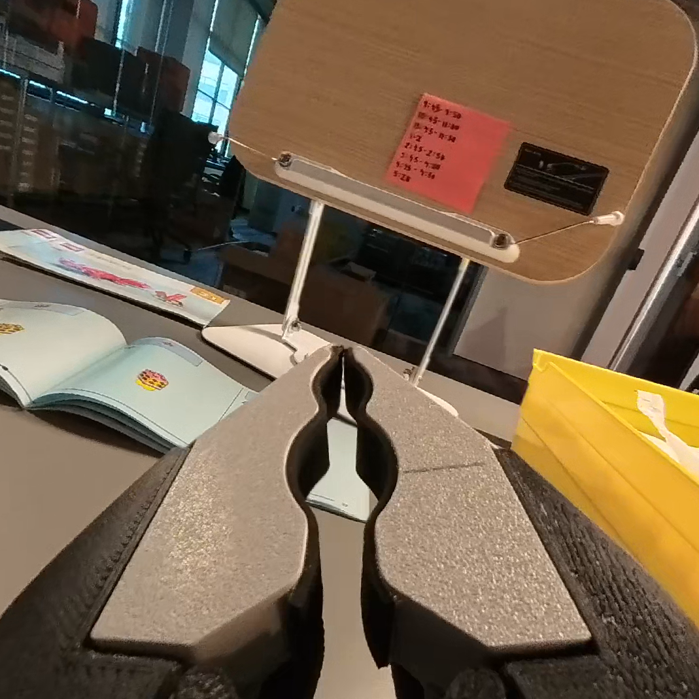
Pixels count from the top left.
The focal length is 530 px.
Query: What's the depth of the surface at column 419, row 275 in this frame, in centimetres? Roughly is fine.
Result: About 446 cm
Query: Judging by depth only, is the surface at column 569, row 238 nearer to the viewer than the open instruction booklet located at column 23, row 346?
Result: No
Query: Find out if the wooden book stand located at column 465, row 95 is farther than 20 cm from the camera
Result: Yes
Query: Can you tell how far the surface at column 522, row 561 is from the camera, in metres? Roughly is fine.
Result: About 0.07 m
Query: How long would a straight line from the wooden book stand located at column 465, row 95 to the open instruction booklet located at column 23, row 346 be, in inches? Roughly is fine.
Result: About 15 in
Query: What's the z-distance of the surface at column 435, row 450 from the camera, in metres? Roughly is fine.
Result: About 0.09 m
